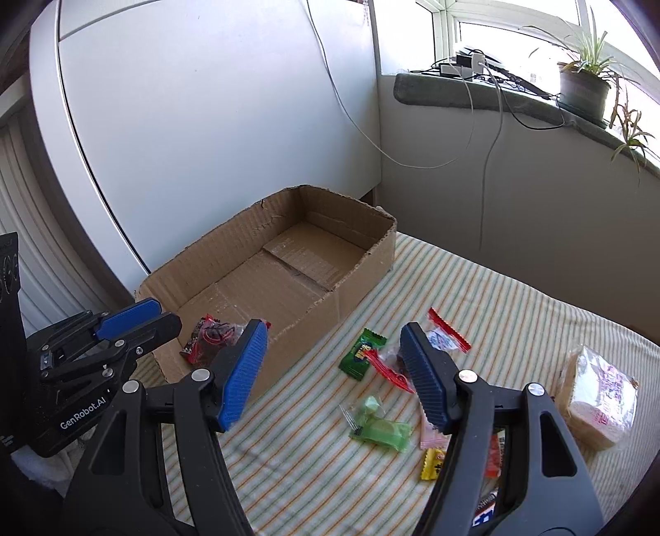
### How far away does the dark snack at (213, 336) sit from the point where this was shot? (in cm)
19.5 cm

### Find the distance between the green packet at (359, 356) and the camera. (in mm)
210 mm

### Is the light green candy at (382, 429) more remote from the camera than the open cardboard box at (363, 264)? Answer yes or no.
no

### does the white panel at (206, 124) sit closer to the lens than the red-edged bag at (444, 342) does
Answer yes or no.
no

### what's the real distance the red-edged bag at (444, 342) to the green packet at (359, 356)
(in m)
0.074 m

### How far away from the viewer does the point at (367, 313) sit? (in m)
0.248 m

